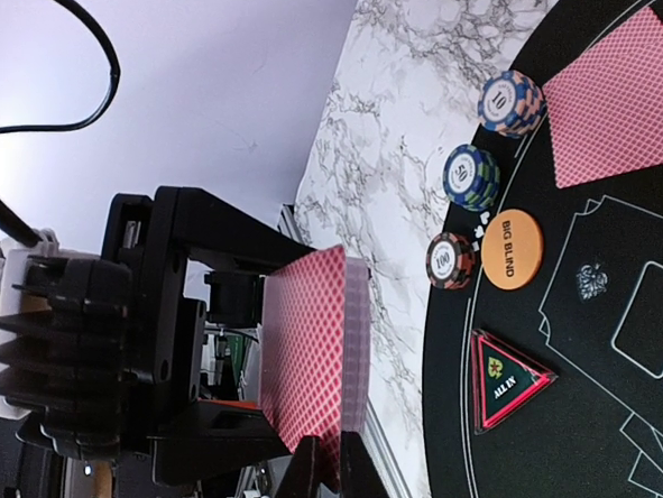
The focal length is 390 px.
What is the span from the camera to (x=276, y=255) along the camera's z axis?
0.141 meters

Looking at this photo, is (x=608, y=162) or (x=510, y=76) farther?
(x=510, y=76)

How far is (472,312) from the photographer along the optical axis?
0.248 meters

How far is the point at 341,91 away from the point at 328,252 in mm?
454

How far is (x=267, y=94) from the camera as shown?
58.8cm

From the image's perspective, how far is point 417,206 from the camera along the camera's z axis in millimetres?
327

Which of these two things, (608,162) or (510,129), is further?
(510,129)

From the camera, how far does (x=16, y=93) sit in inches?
17.65

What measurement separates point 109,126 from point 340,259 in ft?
2.007

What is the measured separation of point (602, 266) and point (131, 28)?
2.035 feet

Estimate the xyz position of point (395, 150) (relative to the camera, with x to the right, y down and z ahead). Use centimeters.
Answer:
(6.2, -9.6, 36.7)

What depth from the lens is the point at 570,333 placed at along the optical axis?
0.576 feet

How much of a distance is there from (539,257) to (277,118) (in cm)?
52.0

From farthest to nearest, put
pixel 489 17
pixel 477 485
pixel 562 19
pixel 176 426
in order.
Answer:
pixel 489 17, pixel 477 485, pixel 562 19, pixel 176 426

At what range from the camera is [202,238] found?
0.130m

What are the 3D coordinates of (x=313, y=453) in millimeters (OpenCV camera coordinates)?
(-4, 47, 81)

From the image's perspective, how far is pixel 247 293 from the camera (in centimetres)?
48.2

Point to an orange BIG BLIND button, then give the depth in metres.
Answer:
(512, 249), 0.217 metres
